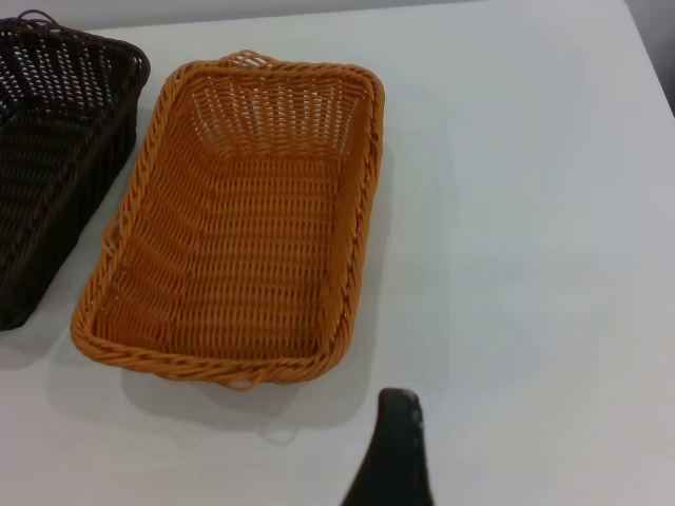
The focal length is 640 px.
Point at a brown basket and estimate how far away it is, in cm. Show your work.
Location: (226, 279)
Opposite edges: (123, 200), (365, 239)
Apparent size = √((365 − 123)² + (239 − 200)²) = 245 px
Real size ≈ 19.4 cm
Depth = focal length × real size / apparent size = 640 × 19.4 / 245 = 50.7 cm
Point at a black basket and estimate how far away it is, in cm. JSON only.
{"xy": [71, 83], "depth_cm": 65.1}
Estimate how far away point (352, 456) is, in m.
0.464
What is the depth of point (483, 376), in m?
0.488
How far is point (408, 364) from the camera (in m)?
0.498
